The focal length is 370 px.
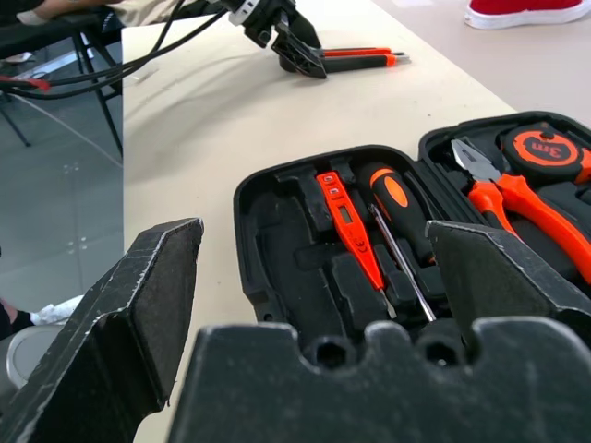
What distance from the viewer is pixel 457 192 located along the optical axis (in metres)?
0.254

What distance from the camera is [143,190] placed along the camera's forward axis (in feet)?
1.057

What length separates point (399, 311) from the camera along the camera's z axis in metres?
0.210

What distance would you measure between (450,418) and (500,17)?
1.931 ft

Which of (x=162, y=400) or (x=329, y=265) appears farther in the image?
(x=329, y=265)

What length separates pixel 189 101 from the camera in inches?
16.38

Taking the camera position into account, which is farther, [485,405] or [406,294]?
[406,294]

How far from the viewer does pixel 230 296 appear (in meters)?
0.244

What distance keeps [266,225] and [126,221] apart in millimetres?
119

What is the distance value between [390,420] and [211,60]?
521mm

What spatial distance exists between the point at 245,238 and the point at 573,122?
0.276 m

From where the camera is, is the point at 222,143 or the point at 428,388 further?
the point at 222,143

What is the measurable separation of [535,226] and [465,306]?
0.199 metres

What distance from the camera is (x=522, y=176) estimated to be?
0.254 m

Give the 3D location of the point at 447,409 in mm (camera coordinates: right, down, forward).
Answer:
(17, 21, 41)

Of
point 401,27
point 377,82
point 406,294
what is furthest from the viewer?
point 401,27

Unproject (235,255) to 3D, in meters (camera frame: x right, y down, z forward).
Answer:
(-0.041, 0.025, 0.267)

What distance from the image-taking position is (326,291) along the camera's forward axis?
0.235m

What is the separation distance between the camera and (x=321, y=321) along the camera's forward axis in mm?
220

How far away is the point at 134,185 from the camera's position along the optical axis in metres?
0.329

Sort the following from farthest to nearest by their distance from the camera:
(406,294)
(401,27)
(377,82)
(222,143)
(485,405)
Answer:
(401,27)
(377,82)
(222,143)
(406,294)
(485,405)

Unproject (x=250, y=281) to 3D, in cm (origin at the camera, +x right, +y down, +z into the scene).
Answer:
(-2.4, 3.7, 21.9)

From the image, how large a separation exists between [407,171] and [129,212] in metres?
0.227
